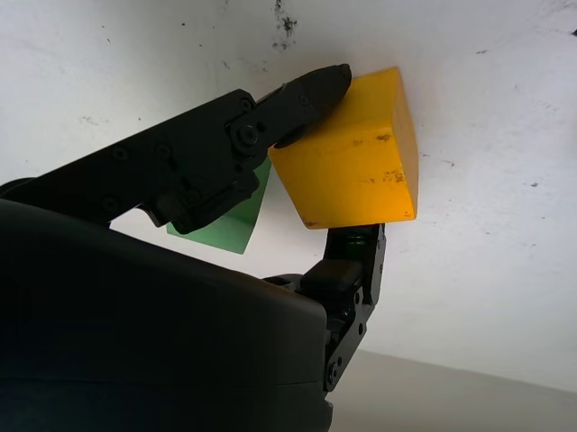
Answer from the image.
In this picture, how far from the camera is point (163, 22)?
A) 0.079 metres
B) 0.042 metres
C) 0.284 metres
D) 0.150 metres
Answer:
D
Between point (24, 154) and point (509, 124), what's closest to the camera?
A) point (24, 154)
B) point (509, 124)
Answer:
B
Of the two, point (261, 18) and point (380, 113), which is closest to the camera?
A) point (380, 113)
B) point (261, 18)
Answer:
A
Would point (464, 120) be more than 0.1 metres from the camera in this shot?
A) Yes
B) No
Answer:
A
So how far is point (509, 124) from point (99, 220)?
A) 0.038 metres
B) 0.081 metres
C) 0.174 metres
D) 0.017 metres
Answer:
C
